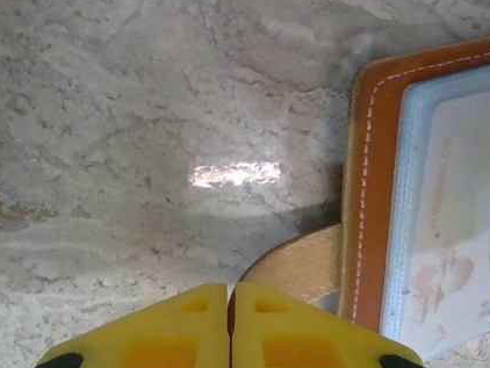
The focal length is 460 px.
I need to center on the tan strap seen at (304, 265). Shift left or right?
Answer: Right
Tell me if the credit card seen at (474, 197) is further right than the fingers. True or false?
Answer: True
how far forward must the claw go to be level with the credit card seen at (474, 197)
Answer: ~3.5 cm
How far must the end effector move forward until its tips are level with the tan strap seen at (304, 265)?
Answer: ~2.3 cm
